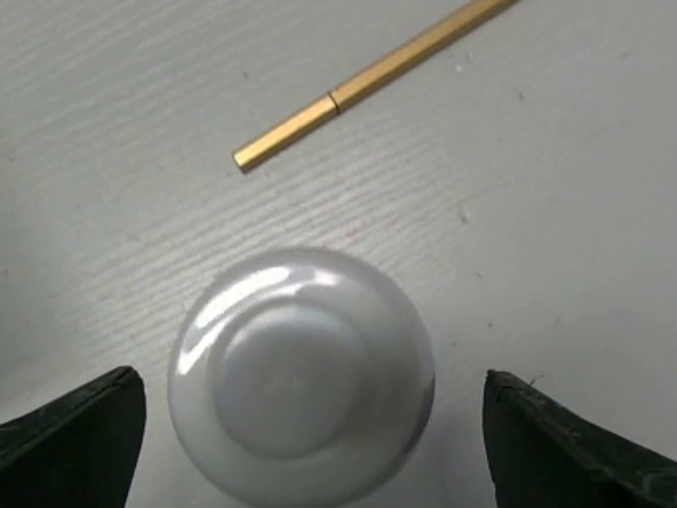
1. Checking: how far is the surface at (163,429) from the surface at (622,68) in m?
0.206 m
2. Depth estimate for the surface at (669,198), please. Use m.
0.226 m
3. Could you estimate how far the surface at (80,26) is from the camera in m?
0.236 m
